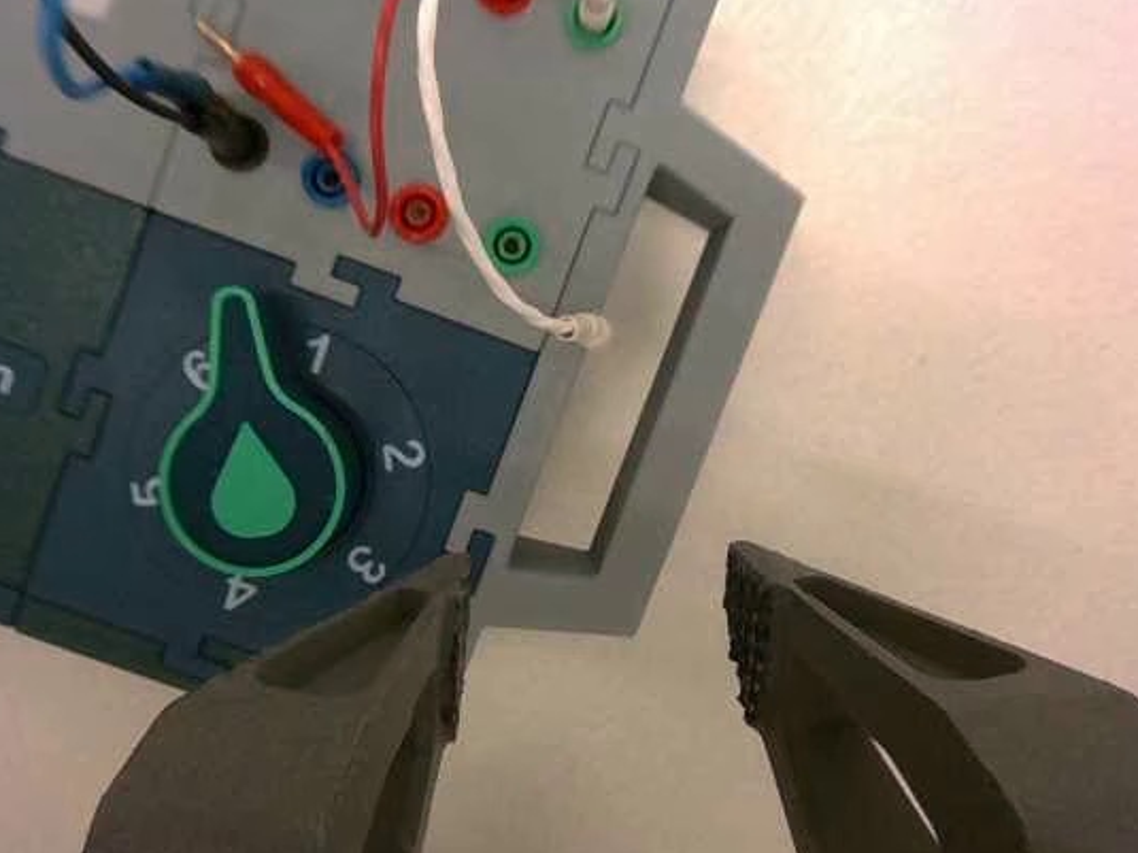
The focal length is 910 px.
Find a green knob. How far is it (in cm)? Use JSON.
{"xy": [254, 473], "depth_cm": 19.9}
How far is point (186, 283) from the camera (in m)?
0.216
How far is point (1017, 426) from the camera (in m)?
0.309
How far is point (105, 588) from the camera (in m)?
0.221
